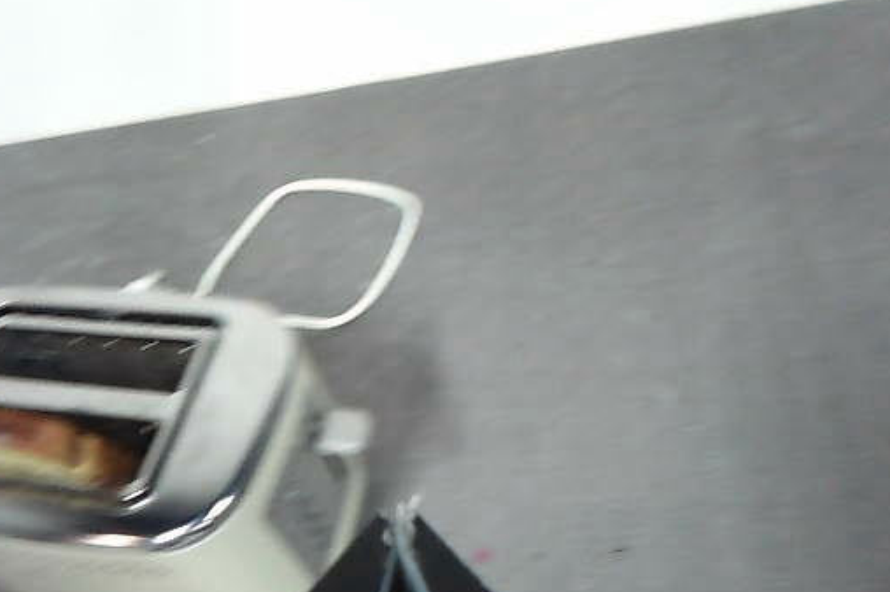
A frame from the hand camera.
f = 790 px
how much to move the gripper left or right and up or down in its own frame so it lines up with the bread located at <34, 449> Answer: left by 17.9 cm; down by 9.7 cm
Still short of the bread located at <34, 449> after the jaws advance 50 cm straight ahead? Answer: no
